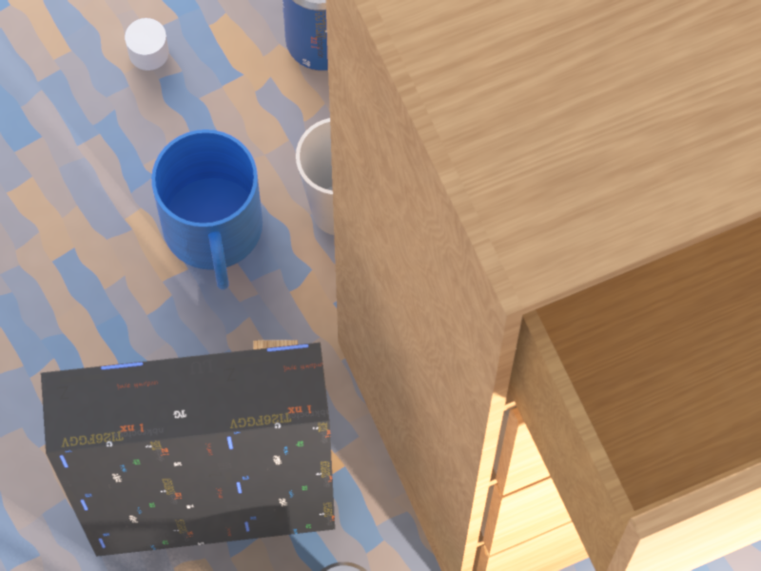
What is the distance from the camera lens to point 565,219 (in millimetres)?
1135

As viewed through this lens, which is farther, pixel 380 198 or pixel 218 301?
pixel 218 301

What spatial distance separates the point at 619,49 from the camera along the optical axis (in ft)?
3.842

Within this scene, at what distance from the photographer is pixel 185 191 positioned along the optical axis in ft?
6.131

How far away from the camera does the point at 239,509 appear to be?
1.673 meters

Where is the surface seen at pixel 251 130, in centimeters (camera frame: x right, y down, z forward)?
(-11.3, -13.6, 189.4)

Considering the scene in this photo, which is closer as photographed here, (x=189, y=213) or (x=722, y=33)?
(x=722, y=33)

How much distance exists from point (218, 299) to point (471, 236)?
28.82 inches

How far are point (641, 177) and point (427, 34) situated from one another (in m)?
0.141

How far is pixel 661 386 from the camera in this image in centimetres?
127.4

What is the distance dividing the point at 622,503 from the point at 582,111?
0.211 metres

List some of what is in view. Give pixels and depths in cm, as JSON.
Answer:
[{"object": "box", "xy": [193, 447], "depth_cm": 150.8}, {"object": "mug", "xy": [208, 194], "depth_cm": 186.8}]

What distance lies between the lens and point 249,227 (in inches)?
71.14

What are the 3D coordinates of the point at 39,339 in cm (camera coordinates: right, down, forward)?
(-28.9, 4.5, 182.4)

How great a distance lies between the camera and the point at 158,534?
1.714 meters

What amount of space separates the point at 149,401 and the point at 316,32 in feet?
1.546

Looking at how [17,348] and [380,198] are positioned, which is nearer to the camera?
[380,198]

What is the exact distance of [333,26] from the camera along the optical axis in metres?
1.270
